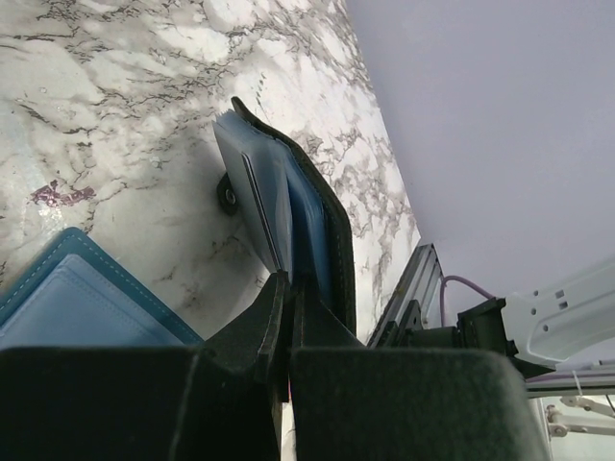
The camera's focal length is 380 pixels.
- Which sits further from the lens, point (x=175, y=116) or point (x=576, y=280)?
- Point (x=576, y=280)
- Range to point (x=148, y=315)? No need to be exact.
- 7 inches
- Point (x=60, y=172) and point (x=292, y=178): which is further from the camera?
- Point (x=60, y=172)
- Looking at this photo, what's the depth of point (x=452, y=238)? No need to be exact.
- 28 inches
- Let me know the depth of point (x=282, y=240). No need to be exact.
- 6 inches
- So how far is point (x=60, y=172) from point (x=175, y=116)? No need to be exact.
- 3 inches
